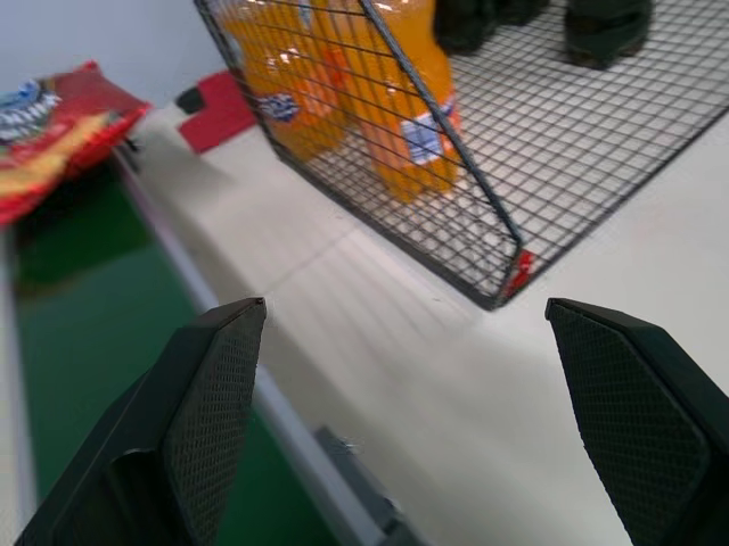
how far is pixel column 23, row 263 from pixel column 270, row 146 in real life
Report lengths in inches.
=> Around 8 inches
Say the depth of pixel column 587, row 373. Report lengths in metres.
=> Around 0.09 metres
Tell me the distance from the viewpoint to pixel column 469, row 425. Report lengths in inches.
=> Around 8 inches
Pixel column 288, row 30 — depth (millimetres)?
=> Around 275 millimetres
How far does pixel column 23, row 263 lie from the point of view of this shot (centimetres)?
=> Around 26 centimetres
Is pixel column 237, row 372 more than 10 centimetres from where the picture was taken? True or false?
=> False
